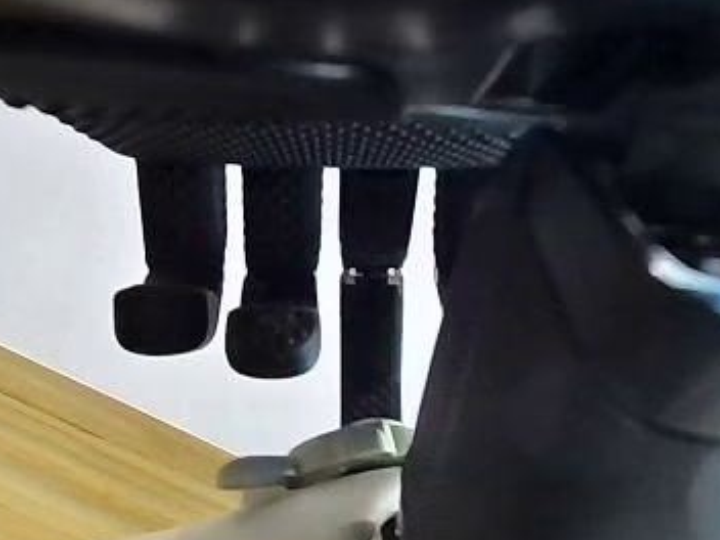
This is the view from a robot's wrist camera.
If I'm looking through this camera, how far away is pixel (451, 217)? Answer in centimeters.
8.9 cm
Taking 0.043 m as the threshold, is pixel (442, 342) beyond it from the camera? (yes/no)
yes
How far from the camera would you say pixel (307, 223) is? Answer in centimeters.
12.4 cm
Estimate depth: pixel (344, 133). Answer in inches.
2.8 in
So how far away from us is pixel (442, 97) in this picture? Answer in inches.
2.3 in
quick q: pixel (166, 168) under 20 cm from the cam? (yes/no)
yes
